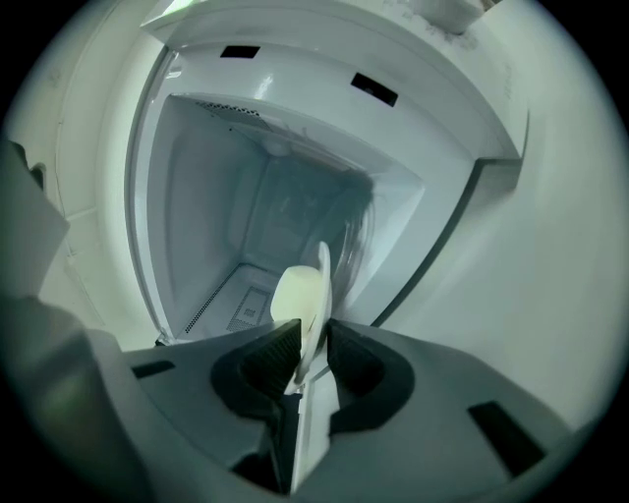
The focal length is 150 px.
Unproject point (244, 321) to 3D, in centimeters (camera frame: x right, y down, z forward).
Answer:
(-13.6, 14.0, 25.2)

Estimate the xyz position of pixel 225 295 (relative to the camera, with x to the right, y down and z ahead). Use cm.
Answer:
(-18.3, 9.4, 26.9)

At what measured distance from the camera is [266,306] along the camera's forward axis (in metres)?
0.313

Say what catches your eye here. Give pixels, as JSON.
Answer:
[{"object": "plate", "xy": [300, 296]}]

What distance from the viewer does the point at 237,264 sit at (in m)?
0.347

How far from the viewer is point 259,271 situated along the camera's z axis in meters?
0.377

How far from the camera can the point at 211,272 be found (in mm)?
257

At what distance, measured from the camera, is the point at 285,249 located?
383mm

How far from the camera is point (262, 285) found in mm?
354

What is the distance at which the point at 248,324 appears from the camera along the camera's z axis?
25.0 cm

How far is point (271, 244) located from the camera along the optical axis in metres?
0.378
